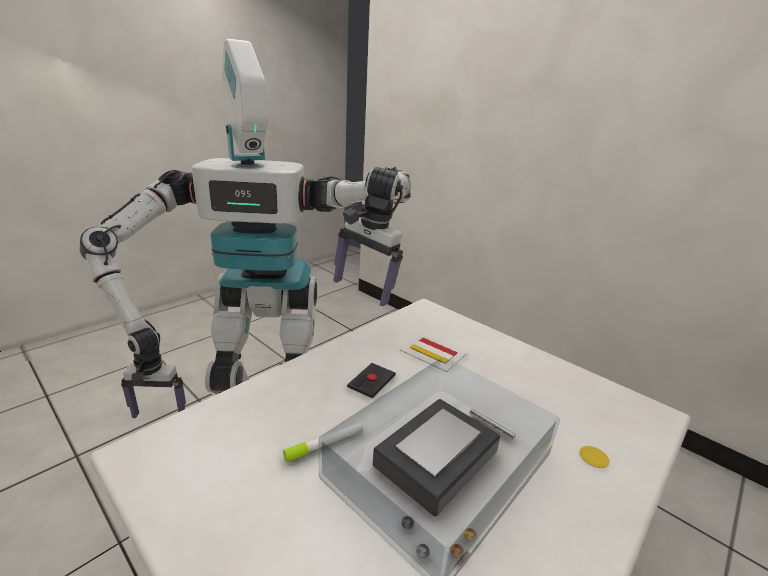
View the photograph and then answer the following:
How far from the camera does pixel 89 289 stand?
8.195 ft

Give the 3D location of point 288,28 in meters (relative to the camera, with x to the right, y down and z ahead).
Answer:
(-0.650, -1.765, 2.854)

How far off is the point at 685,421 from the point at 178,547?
3.699 feet

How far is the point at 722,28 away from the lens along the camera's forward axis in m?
1.475

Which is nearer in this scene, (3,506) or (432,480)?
(432,480)

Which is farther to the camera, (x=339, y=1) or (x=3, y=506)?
(x=339, y=1)

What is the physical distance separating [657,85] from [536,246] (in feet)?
2.721

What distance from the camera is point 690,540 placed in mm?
1520

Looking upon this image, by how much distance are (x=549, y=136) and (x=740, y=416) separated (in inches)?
57.28

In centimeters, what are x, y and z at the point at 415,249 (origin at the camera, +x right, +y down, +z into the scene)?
(20.6, -25.1, 273.9)

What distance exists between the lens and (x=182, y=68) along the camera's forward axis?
246.8 cm

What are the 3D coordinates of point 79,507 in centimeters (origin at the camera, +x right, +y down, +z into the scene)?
(-108.5, 78.2, 149.5)

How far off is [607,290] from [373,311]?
149.5cm

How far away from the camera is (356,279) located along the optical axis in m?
3.428

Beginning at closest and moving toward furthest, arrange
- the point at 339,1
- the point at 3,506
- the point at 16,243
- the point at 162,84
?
the point at 3,506
the point at 16,243
the point at 162,84
the point at 339,1

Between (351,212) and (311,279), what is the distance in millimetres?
855

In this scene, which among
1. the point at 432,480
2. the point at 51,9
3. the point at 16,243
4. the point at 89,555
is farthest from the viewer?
the point at 16,243

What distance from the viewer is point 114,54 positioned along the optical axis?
7.266ft

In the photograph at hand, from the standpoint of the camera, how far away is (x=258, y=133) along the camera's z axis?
1211 millimetres

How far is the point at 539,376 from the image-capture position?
1156 mm

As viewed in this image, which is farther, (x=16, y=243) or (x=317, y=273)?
(x=317, y=273)

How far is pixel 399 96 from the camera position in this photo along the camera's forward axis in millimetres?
2496

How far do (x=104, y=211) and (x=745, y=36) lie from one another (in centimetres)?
304.7
